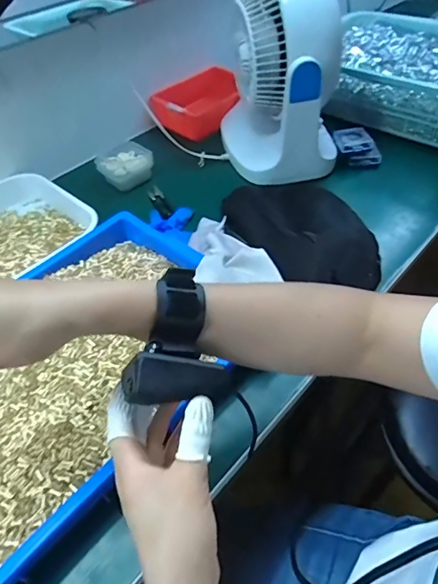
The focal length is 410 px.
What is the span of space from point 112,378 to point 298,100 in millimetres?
460

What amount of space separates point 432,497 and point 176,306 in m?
0.513

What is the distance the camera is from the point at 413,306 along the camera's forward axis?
1.033ft

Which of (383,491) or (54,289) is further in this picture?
(383,491)

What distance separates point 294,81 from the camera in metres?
0.577

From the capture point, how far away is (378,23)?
90.7 centimetres

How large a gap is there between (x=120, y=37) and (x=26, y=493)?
0.939m

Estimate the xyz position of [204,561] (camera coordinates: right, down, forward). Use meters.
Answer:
(-0.008, 0.154, 0.240)

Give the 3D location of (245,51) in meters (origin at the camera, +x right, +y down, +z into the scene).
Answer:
(0.039, -0.360, 0.604)

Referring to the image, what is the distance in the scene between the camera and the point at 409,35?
2.884 ft

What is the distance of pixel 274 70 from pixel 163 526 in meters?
0.581

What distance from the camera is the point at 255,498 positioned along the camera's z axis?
1.876 ft

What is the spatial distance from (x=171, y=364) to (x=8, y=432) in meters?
0.232

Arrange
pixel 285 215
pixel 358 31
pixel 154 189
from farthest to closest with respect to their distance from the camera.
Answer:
pixel 358 31, pixel 154 189, pixel 285 215

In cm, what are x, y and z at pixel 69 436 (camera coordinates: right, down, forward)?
(-13.9, 13.3, 38.2)

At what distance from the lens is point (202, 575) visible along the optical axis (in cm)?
23.7

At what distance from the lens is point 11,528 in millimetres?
340

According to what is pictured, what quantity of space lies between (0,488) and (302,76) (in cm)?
60.3

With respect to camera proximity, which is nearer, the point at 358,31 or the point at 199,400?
the point at 199,400

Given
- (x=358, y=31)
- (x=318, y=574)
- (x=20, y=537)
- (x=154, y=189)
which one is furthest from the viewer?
(x=358, y=31)

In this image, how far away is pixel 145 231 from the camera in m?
0.569

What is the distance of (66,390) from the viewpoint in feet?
1.376

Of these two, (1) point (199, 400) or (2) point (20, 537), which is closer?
(1) point (199, 400)
